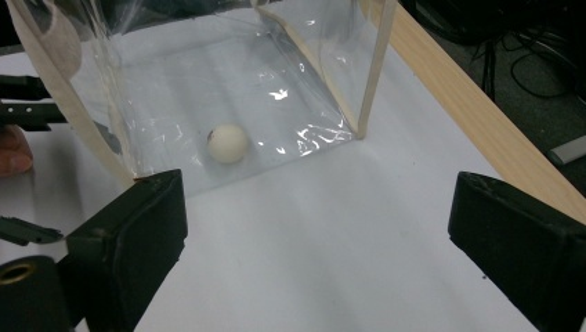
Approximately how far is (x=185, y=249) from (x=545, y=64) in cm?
178.2

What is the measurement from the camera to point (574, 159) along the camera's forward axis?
43.74 inches

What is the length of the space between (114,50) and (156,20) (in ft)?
0.230

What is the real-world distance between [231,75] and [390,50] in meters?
0.228

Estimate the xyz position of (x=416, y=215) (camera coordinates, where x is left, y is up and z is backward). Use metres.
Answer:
(-0.127, -0.051, -0.306)

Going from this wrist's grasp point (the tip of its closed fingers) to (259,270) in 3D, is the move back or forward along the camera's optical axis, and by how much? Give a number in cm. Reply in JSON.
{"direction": "forward", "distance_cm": 15.6}

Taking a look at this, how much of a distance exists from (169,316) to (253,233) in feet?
0.316

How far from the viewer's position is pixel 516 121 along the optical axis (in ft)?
3.989

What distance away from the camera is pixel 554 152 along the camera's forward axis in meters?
1.114

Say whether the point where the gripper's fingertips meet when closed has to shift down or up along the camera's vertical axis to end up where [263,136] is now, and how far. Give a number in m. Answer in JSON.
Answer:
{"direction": "up", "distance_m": 0.039}

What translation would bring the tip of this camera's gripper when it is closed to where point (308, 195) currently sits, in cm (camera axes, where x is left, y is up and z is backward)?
(-0.8, -2.4, -19.5)

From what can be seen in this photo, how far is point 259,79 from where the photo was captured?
38.0cm

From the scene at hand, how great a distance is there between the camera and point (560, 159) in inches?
43.44

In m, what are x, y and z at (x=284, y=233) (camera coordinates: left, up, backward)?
(0.008, -0.064, -0.286)

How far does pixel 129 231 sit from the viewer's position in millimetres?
62

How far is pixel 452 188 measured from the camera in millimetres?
324

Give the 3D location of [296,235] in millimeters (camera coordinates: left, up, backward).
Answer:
(-4, -67, -286)

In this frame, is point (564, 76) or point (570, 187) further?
point (564, 76)

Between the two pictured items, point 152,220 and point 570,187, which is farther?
point 570,187

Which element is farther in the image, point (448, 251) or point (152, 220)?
point (448, 251)

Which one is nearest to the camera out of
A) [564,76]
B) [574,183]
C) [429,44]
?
[429,44]

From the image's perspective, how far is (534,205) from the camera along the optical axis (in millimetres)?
70

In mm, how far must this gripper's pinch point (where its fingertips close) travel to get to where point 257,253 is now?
184

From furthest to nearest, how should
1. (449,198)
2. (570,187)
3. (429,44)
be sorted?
(429,44), (570,187), (449,198)

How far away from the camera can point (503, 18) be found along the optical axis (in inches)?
53.60

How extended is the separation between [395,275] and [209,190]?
196 millimetres

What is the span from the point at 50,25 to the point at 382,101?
0.328 metres
